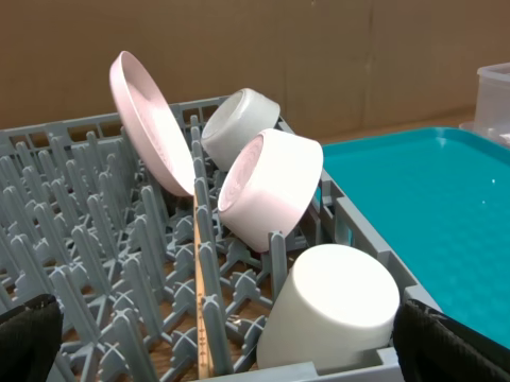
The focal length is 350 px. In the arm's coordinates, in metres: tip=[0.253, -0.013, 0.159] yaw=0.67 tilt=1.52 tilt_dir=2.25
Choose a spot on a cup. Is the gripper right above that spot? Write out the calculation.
Cup: pixel (328, 308)
Going straight down, the gripper lands: below the image
Offset right in the image ≈ 0.043 m
Offset up in the image ≈ 0.050 m
Image right, in the arm's axes = (cos(yaw), sin(yaw)) = (cos(0.67), sin(0.67)) = (0.784, 0.621)
Image up, in the arm's axes = (-sin(yaw), cos(yaw)) = (-0.621, 0.784)
Move = offset right × image right + offset up × image up = 0.043 × (0.784, 0.621) + 0.050 × (-0.621, 0.784) = (0.003, 0.066) m
Target = tip + move = (0.253, -0.013) + (0.003, 0.066) = (0.256, 0.053) m
Length of the move = √(0.003² + 0.066²) = 0.066 m
Lined up (within 0.02 m)? 0.066 ≥ 0.02, so no
